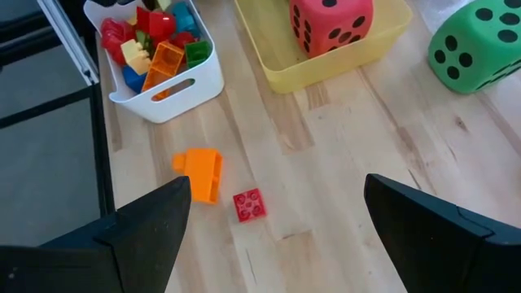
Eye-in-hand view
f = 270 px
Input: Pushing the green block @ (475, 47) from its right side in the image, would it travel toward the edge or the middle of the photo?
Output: the middle
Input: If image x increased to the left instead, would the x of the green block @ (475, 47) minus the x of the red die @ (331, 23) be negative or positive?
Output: negative
